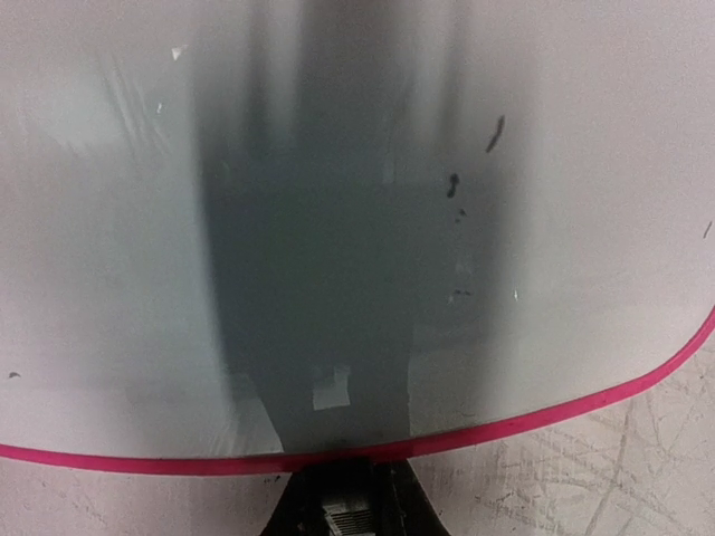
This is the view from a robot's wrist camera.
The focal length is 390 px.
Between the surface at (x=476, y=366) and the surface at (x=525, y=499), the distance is 4.8cm.
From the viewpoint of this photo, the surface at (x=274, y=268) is 8.5cm away.
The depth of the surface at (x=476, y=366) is 9.6cm.
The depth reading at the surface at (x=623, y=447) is 9.7cm.
